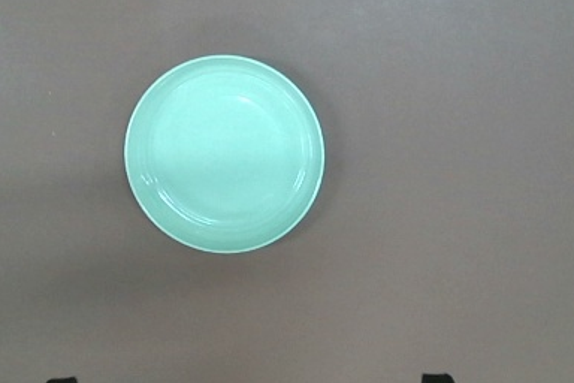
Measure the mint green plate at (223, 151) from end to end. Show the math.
True size ~ 19.7 cm
Opposite edges: (124, 154), (323, 154)
Apparent size = 323 - 124 = 199 px
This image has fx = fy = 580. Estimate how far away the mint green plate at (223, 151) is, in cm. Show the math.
Depth = focal length * true size / apparent size = 580 * 19.7 / 199 = 57.4 cm
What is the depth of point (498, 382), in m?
0.635
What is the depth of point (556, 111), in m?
0.582
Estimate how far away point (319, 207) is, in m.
0.605
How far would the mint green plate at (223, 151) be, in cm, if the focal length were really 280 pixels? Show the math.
Depth = focal length * true size / apparent size = 280 * 19.7 / 199 = 27.7 cm
